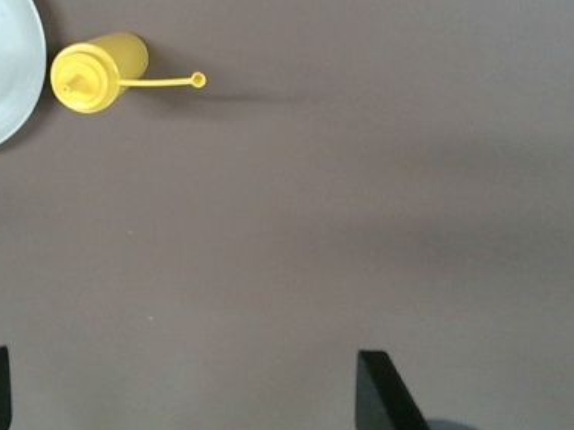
<question>In tool terms, how much left/right and up/down until the tool tip points at the yellow squeeze bottle? (Unit: centimetres)</question>
<answer>Left 7.3 cm, up 8.4 cm</answer>
<question>would 38 cm of forward travel leave the gripper short of the yellow squeeze bottle
Answer yes or no.</question>
<answer>No</answer>
